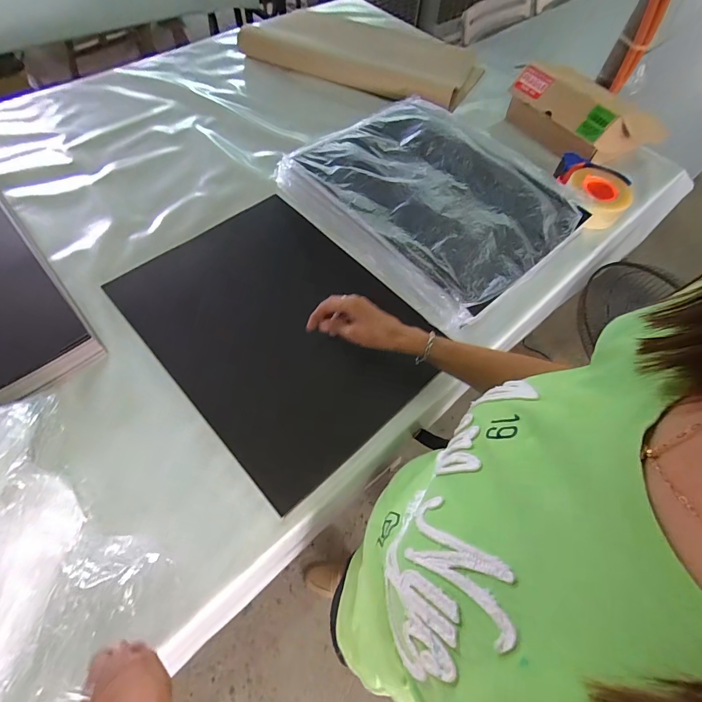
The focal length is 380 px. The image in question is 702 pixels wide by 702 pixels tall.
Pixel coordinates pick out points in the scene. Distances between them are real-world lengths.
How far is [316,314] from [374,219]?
290 mm

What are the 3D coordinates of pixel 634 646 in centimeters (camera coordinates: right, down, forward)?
(10.3, 10.7, 13.6)

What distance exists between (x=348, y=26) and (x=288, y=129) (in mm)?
677

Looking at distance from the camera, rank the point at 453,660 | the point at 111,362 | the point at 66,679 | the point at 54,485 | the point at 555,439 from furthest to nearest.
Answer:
the point at 111,362 > the point at 54,485 > the point at 66,679 > the point at 555,439 > the point at 453,660

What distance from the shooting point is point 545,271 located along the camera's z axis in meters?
0.72

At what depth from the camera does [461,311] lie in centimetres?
62.8

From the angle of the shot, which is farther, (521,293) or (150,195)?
(150,195)

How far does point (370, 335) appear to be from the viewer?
1.621 feet

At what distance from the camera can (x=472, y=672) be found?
187 mm

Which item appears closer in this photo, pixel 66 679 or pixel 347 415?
pixel 66 679

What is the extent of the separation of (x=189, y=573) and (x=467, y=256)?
0.65 metres

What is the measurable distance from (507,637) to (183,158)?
103.6cm

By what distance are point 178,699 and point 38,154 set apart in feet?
4.78

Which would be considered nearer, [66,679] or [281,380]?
[66,679]

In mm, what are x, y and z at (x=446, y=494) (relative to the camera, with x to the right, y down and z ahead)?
(71, 106, 278)

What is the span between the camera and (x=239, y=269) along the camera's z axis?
30.48 inches

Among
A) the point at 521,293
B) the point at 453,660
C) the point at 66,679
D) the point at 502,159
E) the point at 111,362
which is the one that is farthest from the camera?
the point at 502,159

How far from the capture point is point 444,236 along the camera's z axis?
2.301 feet

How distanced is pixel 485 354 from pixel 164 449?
468 mm

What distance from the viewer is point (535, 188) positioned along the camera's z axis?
797 mm

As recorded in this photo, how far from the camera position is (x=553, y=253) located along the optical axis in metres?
0.72

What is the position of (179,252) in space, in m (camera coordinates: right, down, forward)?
(-0.336, -0.193, 0.736)

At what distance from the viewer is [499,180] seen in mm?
809
